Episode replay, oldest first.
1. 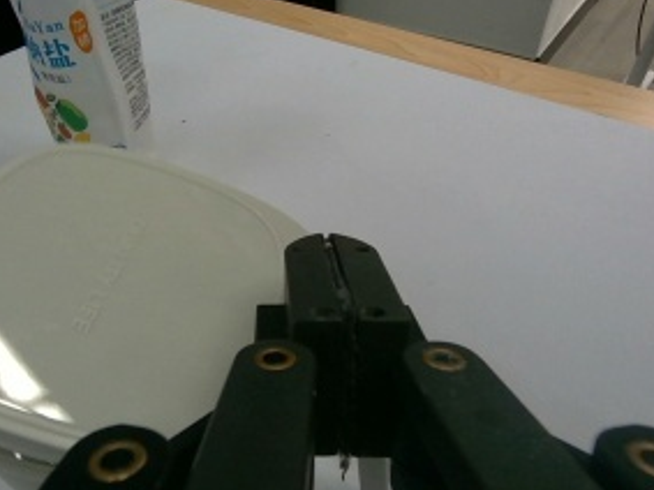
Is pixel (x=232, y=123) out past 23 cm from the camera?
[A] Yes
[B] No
[A]
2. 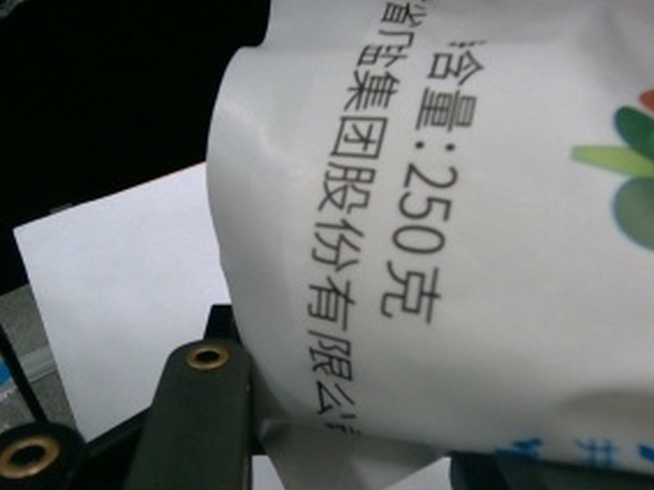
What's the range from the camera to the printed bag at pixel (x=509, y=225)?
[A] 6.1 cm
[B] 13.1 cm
[A]
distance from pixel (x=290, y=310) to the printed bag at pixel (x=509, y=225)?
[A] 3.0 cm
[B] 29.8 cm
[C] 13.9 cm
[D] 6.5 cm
[A]
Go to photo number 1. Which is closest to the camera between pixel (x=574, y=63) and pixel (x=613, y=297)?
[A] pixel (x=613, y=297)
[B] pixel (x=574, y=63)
[A]
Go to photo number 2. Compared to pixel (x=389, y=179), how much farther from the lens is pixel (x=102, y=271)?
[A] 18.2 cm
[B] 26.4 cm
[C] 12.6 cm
[B]
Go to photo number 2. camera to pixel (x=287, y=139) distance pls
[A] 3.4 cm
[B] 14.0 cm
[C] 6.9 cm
[C]
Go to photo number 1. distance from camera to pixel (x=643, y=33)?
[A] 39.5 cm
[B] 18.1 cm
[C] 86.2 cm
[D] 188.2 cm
[D]
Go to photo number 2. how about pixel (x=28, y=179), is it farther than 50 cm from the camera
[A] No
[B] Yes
[B]
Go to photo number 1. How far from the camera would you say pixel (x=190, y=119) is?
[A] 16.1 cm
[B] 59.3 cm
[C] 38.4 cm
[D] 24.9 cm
[C]
